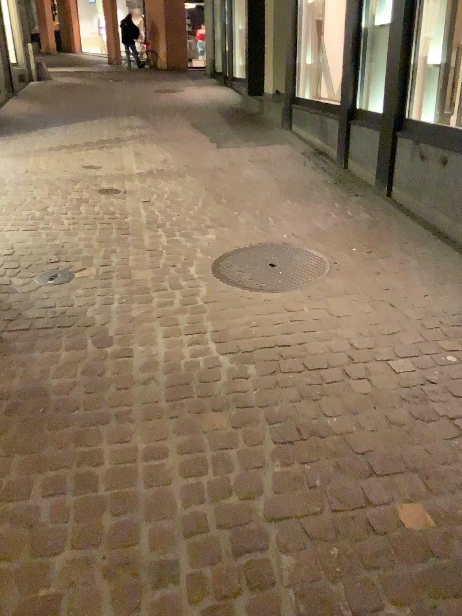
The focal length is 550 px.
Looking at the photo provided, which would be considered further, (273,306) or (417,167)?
(417,167)

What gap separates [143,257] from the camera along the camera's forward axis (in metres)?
3.42

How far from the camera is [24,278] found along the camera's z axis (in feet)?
10.3

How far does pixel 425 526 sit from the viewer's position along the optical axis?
5.11ft

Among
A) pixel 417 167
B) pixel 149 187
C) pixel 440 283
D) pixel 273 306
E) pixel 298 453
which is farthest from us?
pixel 149 187

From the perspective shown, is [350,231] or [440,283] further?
[350,231]

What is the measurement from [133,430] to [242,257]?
166cm

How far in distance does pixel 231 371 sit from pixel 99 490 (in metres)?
0.77

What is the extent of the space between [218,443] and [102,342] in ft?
2.88

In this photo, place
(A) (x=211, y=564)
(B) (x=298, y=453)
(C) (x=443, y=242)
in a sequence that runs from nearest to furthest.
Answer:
(A) (x=211, y=564)
(B) (x=298, y=453)
(C) (x=443, y=242)

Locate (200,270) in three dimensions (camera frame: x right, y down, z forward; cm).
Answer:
(-18, -22, 324)

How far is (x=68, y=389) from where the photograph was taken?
220cm

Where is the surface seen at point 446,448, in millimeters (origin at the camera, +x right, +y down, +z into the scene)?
(717, 469, 1827)

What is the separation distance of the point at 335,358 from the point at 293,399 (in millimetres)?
351

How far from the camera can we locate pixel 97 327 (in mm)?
2642

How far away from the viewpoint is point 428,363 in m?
2.29

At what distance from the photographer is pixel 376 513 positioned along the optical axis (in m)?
1.61

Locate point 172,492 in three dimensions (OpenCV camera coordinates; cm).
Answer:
(-18, 57, 171)

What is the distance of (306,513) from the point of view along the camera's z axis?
1.62 metres

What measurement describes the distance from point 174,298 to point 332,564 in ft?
5.66

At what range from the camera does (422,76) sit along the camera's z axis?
403cm

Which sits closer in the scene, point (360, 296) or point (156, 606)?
point (156, 606)

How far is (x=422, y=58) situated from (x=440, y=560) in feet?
11.9
